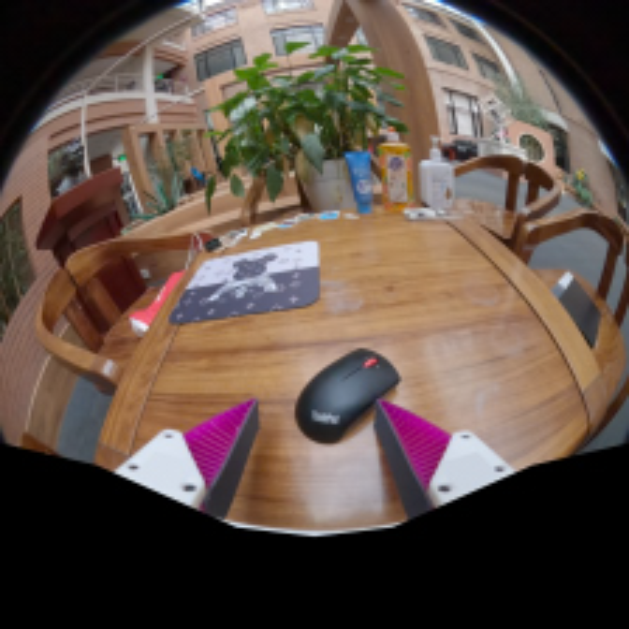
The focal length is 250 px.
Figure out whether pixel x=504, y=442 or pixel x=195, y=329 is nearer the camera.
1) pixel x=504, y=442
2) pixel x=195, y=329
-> 1) pixel x=504, y=442
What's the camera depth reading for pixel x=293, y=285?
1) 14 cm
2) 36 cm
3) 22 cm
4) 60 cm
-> 2) 36 cm
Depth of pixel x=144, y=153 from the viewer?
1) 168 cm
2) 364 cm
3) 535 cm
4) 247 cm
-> 2) 364 cm
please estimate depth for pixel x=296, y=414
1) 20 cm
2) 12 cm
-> 1) 20 cm
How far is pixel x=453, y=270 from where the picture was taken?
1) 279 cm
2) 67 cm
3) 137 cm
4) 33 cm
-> 4) 33 cm
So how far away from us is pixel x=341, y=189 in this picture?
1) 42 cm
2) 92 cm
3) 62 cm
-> 2) 92 cm
